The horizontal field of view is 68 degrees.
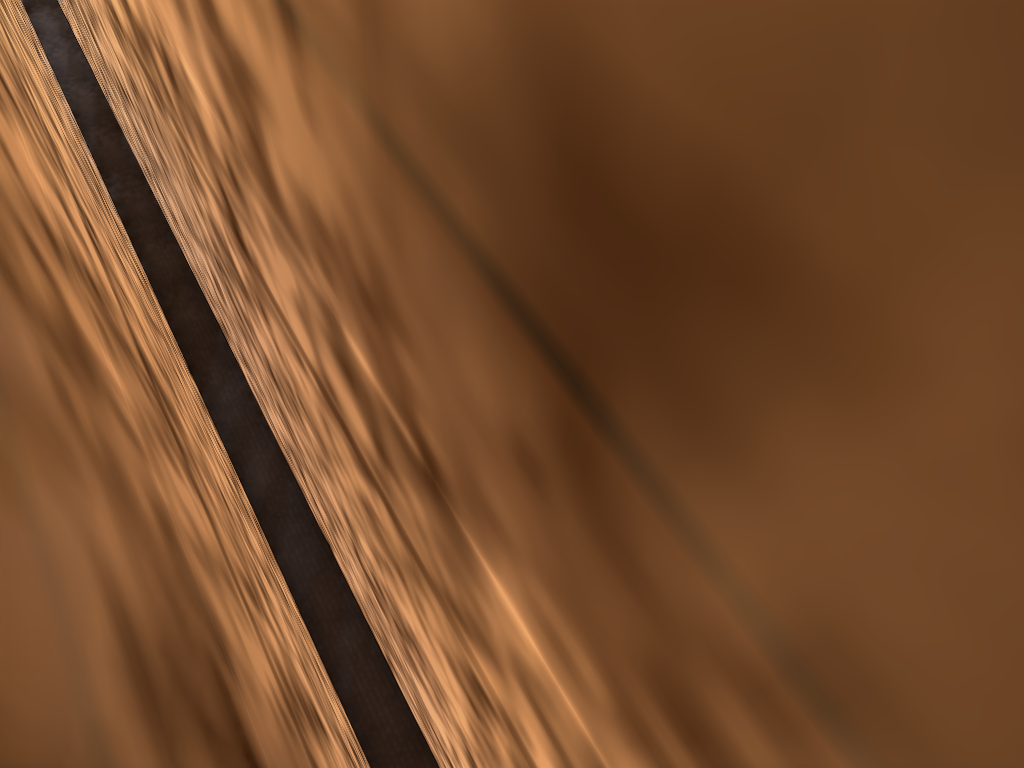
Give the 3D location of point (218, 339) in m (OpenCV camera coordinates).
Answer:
(-0.537, -0.081, 1.403)

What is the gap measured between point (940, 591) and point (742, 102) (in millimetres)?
49

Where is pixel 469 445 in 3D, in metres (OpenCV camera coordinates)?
(-0.011, 0.016, 0.201)

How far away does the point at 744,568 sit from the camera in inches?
4.04

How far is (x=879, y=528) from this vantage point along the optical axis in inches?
3.00

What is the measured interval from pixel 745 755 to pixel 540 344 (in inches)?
3.03

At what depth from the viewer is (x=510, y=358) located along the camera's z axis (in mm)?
148

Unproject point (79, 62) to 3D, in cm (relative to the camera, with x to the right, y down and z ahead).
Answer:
(-103.6, -77.0, 183.5)

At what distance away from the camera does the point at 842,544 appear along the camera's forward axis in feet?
0.270

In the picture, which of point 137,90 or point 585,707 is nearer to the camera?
point 585,707

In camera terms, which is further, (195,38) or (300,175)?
(195,38)

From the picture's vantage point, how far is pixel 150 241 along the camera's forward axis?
5.011 feet

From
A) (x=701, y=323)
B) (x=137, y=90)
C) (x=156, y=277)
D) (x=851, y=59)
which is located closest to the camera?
(x=851, y=59)

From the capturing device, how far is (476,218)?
0.439 feet

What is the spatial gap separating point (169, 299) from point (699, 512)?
1.511 meters

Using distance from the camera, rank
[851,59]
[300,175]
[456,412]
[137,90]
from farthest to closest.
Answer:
[137,90] → [300,175] → [456,412] → [851,59]

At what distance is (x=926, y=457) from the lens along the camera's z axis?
0.220ft

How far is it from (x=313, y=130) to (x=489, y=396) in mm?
95

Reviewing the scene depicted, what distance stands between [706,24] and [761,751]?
0.352 ft

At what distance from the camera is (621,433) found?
0.119 meters

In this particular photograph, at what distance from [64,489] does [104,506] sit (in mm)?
27

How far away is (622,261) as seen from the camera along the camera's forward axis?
9.8cm

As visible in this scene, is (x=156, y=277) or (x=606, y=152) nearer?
(x=606, y=152)
